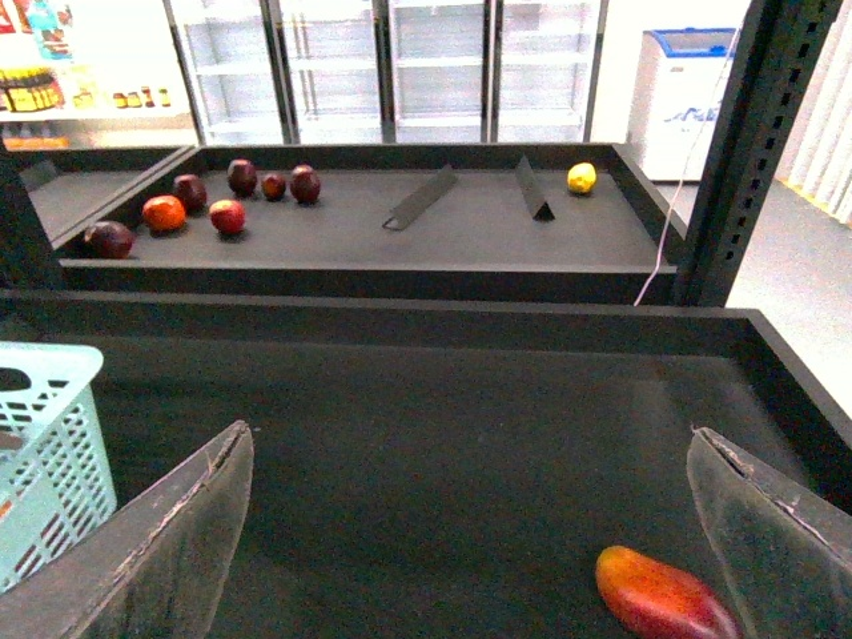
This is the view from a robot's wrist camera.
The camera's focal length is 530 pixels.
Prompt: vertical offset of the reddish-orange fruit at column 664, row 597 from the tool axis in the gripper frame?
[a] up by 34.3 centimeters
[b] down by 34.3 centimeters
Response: [b]

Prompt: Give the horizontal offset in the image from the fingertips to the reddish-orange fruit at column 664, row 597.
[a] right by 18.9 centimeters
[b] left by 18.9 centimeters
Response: [a]

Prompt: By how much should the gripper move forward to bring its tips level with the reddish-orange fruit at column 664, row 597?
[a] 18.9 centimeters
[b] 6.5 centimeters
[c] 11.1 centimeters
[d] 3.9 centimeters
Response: [a]

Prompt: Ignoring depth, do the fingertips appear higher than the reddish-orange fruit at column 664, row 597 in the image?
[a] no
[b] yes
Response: [b]

